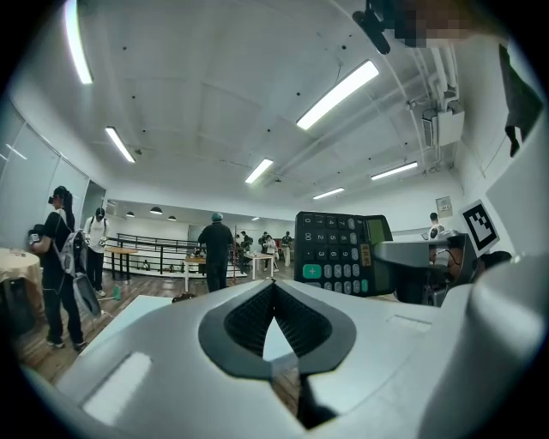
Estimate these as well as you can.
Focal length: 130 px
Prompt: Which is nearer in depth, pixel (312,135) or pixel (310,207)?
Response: Pixel (312,135)

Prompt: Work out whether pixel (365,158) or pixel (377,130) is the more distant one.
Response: Pixel (365,158)

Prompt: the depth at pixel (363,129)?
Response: 2.06 m

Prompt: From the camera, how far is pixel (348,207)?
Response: 4.72 m

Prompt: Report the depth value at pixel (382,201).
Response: 3.67 m

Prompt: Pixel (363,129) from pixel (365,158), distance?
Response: 1.04 m

